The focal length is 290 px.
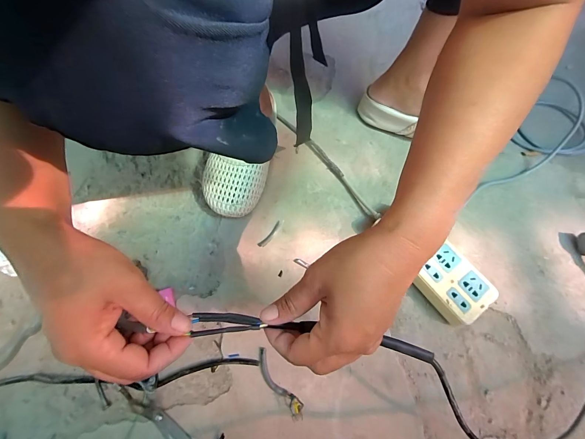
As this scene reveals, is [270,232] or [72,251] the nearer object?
[72,251]

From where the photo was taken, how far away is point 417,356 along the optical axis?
0.925 ft

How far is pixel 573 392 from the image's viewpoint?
38.5 centimetres

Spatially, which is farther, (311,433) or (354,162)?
(354,162)

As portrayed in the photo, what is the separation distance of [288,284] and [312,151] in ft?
0.816

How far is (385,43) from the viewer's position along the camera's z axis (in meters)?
0.670

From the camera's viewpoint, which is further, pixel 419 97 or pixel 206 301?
pixel 419 97

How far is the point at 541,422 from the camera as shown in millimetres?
375

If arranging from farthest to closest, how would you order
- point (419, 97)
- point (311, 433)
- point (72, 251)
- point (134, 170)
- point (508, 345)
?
point (134, 170) → point (419, 97) → point (508, 345) → point (311, 433) → point (72, 251)

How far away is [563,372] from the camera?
395 millimetres

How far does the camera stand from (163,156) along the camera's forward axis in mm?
541

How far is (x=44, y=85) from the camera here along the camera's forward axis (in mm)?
128

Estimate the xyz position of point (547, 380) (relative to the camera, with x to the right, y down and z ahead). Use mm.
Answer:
(346, 218, 395)

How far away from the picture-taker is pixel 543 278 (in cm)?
45.1

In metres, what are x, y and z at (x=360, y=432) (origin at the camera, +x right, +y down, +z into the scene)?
(0.086, 0.268, 0.365)

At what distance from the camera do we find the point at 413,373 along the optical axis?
1.307ft

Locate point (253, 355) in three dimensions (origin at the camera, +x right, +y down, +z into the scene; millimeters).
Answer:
(-53, 188, 402)

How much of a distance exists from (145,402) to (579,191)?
78.6cm

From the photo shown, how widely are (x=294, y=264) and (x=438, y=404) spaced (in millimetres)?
268

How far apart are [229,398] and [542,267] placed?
51.1cm

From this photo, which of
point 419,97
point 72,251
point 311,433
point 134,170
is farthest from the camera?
point 134,170

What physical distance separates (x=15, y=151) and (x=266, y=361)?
34.5 centimetres

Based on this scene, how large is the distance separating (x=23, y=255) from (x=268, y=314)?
0.172m
